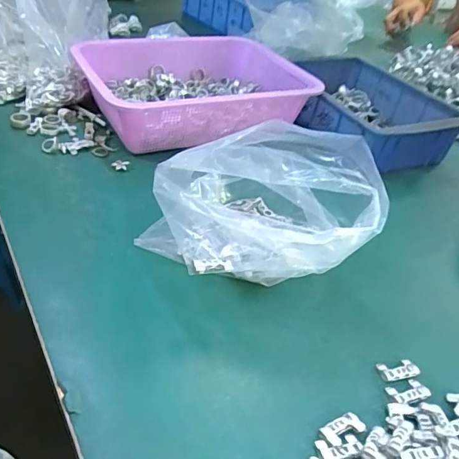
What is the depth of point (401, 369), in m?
0.347
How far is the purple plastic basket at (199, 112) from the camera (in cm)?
64.8
